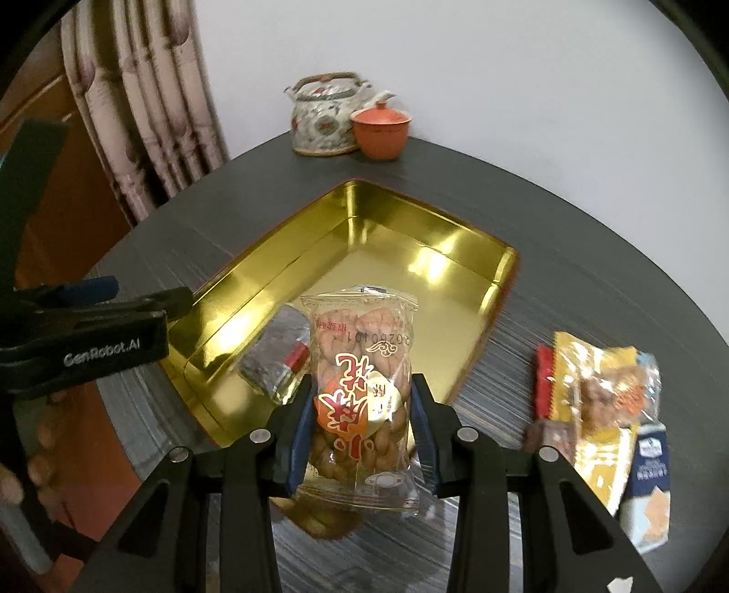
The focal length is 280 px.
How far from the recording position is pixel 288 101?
0.521 metres

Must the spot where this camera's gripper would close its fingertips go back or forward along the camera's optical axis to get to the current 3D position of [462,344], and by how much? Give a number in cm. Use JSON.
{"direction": "forward", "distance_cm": 7.4}

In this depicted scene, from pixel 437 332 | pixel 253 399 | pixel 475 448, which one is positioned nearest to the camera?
pixel 475 448

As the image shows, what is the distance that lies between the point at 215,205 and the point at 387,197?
0.789 feet

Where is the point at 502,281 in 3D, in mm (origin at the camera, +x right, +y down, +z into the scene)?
(121, -25, 219)

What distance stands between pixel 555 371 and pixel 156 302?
10.30 inches

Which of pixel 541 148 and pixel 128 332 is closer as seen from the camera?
pixel 128 332

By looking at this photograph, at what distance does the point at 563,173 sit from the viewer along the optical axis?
30.8 cm

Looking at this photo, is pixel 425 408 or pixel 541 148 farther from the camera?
pixel 541 148

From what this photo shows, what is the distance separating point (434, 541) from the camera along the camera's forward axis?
12.6 centimetres

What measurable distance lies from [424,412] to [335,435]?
0.110ft

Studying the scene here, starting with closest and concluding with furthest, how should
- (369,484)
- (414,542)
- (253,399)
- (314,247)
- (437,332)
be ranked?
(369,484) < (414,542) < (253,399) < (437,332) < (314,247)

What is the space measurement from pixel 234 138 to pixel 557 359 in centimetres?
100.8

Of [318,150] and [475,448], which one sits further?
[318,150]

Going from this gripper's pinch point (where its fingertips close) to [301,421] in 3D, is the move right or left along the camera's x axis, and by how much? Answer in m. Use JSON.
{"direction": "left", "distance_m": 0.021}

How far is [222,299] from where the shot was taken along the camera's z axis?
199mm

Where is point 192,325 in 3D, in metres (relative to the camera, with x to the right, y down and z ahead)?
(-0.127, 0.012, 0.184)

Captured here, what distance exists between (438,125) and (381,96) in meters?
0.109

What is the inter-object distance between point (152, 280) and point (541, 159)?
1.816ft

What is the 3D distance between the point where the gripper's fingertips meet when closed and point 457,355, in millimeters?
99

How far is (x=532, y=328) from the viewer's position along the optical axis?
8.29 inches

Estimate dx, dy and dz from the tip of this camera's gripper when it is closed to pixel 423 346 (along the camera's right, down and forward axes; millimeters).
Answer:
(45, -10, 75)

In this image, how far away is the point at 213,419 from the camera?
0.564 feet

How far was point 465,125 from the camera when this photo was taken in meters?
0.360

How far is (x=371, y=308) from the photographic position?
11.5 cm

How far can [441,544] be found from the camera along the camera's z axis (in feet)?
0.407

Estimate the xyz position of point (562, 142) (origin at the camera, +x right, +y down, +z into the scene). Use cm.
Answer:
(29.4, -24.5, 27.5)
